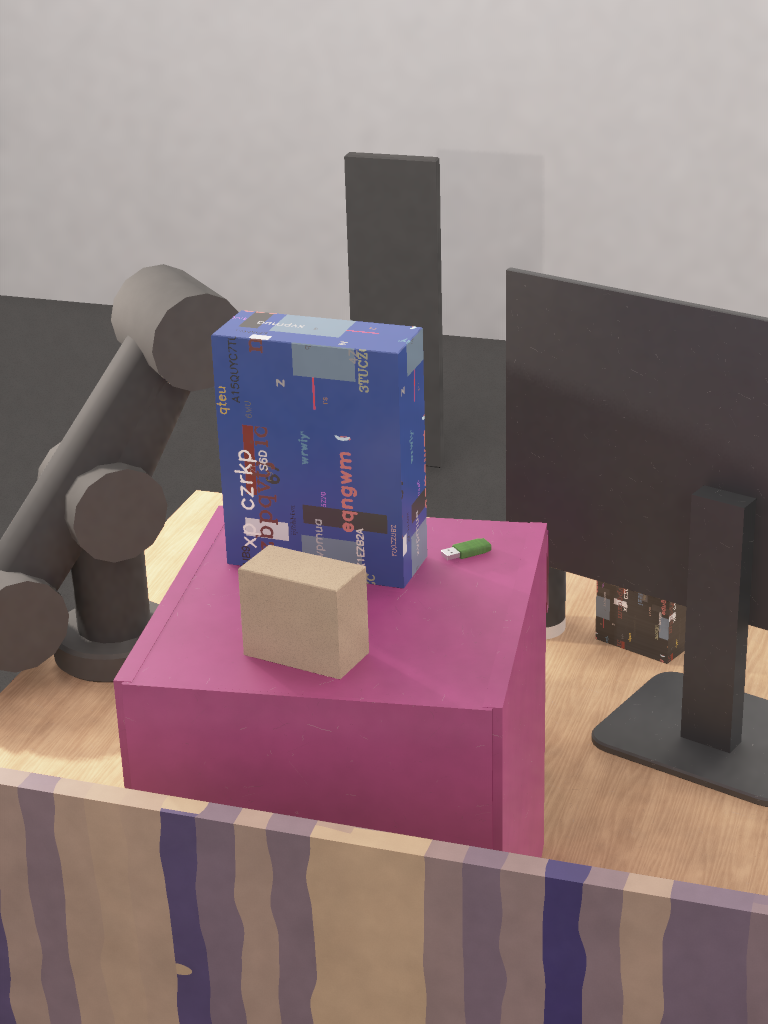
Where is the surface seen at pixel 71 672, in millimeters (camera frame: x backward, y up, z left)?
(-2085, -175, 341)

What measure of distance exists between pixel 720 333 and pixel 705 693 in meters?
0.367

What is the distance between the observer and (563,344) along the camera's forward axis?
1.870 meters

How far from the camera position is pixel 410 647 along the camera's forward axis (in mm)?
1456

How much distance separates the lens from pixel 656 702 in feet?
6.531

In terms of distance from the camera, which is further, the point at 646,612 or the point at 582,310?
the point at 646,612

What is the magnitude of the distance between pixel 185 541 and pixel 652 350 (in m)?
0.786

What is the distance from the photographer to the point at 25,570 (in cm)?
201.2

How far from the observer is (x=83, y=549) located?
6.698ft

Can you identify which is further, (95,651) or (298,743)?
(95,651)

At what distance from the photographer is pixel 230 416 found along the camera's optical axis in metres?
1.528

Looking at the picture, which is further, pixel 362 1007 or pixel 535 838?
pixel 535 838

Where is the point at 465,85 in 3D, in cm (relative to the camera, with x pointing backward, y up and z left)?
(-506.6, 113.0, -21.6)

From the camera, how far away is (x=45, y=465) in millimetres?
2060

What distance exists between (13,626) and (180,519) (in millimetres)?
469

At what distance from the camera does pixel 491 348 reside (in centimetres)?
528.4

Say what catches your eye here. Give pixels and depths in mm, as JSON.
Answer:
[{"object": "USB stick", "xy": [467, 549], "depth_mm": 1586}]

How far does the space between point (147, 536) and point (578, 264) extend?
3311mm
